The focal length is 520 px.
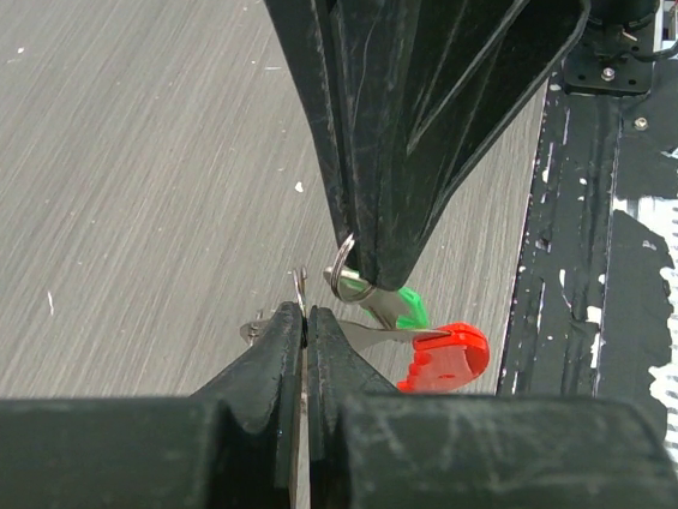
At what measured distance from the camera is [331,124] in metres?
0.109

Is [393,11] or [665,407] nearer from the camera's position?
[393,11]

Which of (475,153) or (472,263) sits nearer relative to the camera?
(475,153)

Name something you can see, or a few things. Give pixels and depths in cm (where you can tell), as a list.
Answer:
- red strip [443,358]
- keyring [345,277]
- green-headed key [411,309]: 14.6 cm

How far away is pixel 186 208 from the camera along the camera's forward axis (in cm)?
46.7

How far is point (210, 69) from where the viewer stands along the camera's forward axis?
54.4 centimetres

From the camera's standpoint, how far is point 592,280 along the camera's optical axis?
0.390 meters

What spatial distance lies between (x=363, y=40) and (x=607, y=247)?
0.367m

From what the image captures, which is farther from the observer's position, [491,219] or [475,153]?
[491,219]

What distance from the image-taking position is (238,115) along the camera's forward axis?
51.0cm

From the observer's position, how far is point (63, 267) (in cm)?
45.6

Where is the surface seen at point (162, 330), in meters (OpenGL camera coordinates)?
(-0.144, -0.062, -0.416)

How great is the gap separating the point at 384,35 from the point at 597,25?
0.490 m

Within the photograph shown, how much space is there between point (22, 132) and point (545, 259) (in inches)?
21.17

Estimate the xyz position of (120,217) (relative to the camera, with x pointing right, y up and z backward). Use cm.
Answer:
(-20.4, 3.4, -47.2)

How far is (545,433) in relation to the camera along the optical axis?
0.111ft

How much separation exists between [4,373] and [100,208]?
16.6 cm

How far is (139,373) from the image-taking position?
1.319 feet
